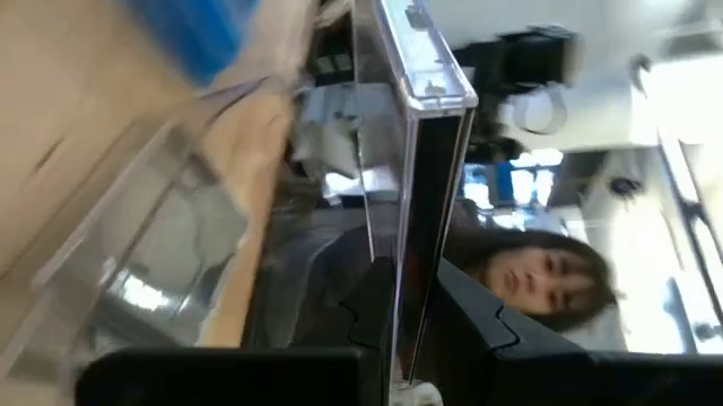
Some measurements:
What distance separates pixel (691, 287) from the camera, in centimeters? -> 262.5 centimeters
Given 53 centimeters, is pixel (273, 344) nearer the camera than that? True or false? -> True
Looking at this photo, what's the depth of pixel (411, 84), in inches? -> 2.4 inches
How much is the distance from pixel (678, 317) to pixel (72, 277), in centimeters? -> 353.0 centimeters
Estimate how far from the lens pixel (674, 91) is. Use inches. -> 105.5 inches
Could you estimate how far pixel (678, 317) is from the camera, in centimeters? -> 263.3 centimeters
